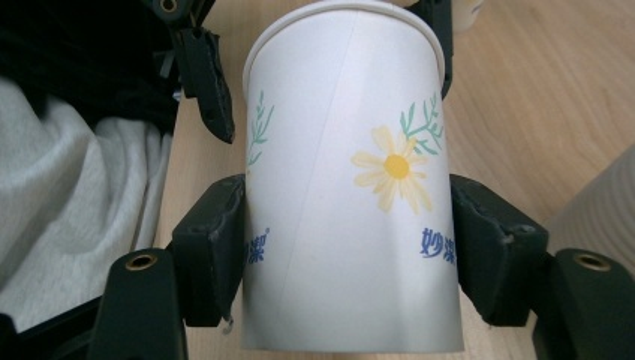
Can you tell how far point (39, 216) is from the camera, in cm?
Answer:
~19.3 cm
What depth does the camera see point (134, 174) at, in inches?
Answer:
~10.0 in
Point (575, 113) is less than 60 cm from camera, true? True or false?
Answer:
true
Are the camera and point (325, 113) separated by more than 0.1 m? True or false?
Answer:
false
